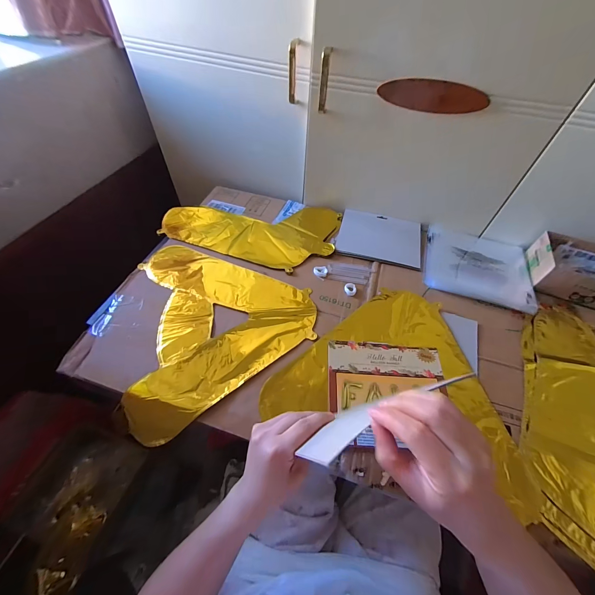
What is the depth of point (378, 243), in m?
0.653
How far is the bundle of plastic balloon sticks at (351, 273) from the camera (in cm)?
59.5
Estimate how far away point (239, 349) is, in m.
0.517
